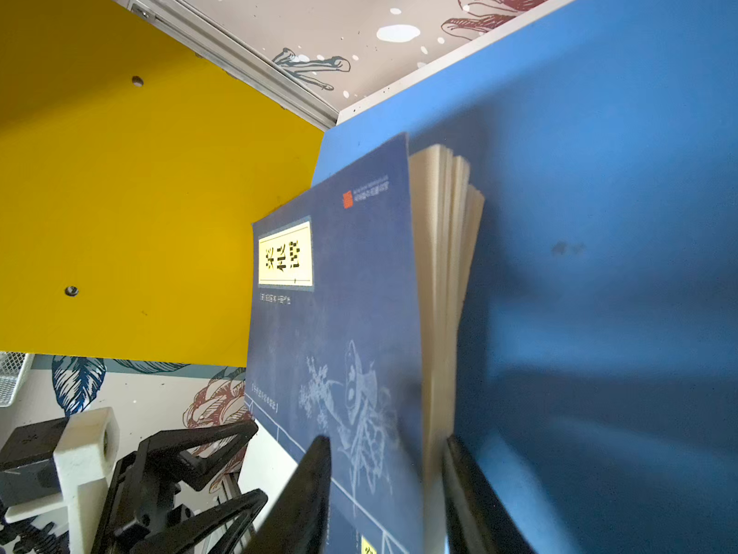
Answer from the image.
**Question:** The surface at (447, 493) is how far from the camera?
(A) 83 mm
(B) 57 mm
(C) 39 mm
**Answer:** A

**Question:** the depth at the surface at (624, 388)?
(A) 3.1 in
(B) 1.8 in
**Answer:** A

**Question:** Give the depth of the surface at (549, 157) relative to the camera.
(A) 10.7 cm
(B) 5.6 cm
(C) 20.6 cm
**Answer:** A

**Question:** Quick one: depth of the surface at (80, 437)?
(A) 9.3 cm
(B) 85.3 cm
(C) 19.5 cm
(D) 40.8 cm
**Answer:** C

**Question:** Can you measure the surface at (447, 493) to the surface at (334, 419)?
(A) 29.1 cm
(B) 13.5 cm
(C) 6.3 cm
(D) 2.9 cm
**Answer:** C

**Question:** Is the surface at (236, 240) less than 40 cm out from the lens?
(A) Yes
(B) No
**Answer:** A

